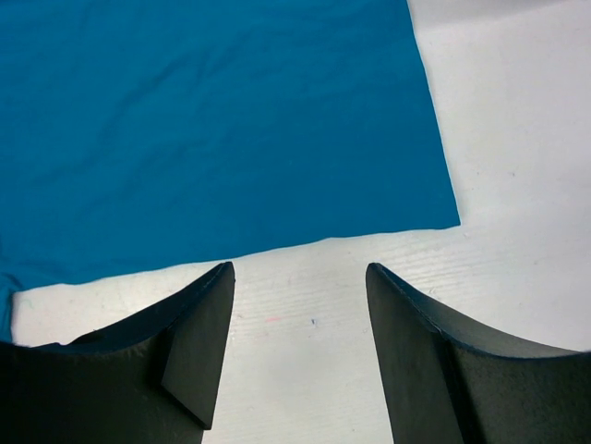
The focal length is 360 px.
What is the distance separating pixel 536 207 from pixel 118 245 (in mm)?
337

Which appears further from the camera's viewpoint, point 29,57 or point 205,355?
point 29,57

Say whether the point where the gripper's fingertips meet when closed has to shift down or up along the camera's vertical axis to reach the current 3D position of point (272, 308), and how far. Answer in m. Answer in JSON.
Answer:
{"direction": "down", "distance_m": 0.049}

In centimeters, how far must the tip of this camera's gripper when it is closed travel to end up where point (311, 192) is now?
14.5

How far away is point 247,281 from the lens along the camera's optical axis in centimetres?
30.4

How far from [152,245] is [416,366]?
0.877ft

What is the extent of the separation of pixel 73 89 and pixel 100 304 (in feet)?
0.60

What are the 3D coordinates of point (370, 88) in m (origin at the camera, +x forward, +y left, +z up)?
(0.275, -0.051, 0.106)

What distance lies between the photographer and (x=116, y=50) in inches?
11.45

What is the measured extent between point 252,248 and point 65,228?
165 mm

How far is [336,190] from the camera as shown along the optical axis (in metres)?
0.28

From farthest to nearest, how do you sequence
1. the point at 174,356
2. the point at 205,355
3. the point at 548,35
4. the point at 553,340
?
1. the point at 553,340
2. the point at 548,35
3. the point at 205,355
4. the point at 174,356

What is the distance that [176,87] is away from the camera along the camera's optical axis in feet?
0.95

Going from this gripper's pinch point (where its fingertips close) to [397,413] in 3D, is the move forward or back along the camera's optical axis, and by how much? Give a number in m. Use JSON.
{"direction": "back", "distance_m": 0.047}

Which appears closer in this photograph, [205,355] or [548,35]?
[205,355]

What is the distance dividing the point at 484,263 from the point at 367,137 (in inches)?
5.28

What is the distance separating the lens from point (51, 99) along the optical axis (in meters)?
0.30

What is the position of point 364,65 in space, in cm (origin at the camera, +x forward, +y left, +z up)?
(27.3, -4.6, 12.3)

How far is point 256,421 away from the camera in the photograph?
0.32m

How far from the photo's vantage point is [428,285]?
0.29 meters

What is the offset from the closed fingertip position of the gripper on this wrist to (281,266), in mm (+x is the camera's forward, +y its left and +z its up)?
(150, 16, -14)

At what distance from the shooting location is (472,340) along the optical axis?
2.81 inches

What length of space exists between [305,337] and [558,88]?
271 millimetres

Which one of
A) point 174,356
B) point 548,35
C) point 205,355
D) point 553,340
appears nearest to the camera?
point 174,356

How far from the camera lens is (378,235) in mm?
288

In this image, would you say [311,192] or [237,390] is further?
[237,390]

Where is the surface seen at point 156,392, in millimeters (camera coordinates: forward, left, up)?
(72, 29, -33)
